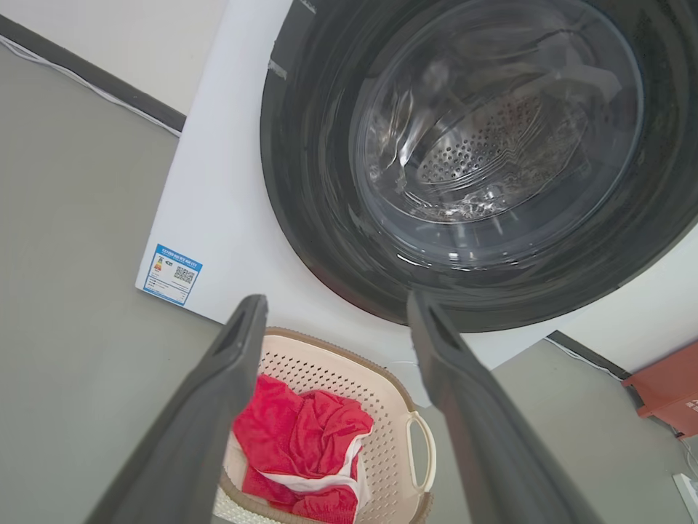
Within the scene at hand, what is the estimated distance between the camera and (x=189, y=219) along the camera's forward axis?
471 mm

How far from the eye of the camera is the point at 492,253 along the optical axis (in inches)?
19.12

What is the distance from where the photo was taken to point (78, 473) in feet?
1.350

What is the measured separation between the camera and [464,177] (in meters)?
0.451

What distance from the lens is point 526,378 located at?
3.613 feet

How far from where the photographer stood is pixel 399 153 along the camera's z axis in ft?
1.405

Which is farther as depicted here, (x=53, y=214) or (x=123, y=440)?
(x=53, y=214)

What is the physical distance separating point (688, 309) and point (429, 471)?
124.7cm

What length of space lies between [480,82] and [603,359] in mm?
1422

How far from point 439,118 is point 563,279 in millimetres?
262

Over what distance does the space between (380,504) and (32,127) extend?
3.165ft

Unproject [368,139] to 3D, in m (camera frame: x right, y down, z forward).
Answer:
(0.022, -0.141, 0.405)

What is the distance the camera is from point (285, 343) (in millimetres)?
532

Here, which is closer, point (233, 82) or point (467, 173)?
point (233, 82)

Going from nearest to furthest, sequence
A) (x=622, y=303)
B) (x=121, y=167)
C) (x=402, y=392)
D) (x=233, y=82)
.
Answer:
(x=233, y=82) < (x=402, y=392) < (x=121, y=167) < (x=622, y=303)

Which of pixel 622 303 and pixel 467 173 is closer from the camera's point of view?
pixel 467 173

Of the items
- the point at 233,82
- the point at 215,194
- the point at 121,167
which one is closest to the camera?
the point at 233,82

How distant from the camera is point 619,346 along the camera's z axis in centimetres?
131.9

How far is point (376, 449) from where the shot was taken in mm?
570

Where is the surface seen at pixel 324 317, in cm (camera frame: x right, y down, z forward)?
(-4.1, 9.1, 58.6)

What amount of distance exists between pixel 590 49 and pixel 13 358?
2.470 feet

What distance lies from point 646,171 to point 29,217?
883mm

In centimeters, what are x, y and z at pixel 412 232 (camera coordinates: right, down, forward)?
(8.6, -4.1, 48.6)
